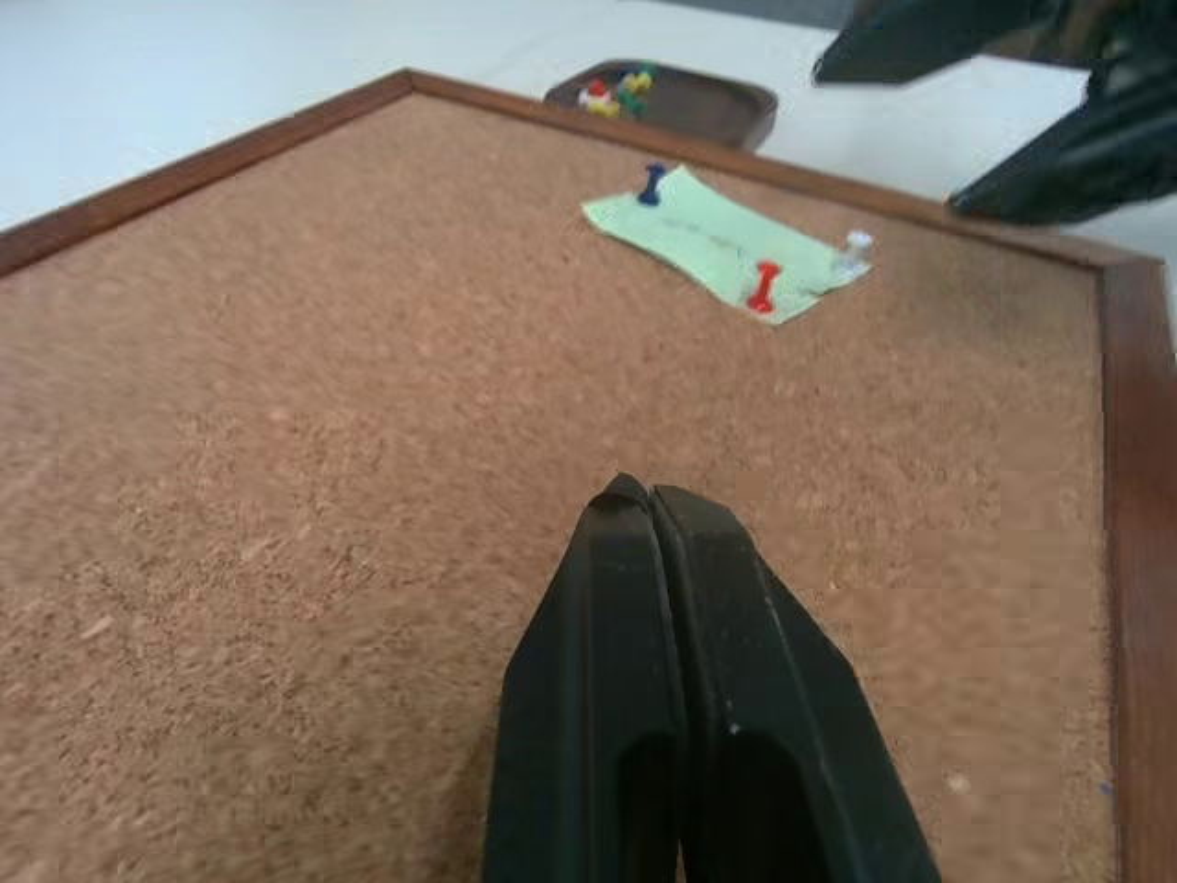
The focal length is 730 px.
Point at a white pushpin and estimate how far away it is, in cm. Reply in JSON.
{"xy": [852, 262], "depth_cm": 21.1}
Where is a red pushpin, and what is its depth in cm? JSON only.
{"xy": [762, 304], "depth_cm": 19.5}
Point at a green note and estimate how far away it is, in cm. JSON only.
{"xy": [701, 230], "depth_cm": 22.4}
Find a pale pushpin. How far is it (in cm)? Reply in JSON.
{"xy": [648, 197], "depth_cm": 23.3}
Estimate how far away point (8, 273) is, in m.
0.186
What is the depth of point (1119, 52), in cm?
16.8
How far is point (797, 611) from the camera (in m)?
0.070
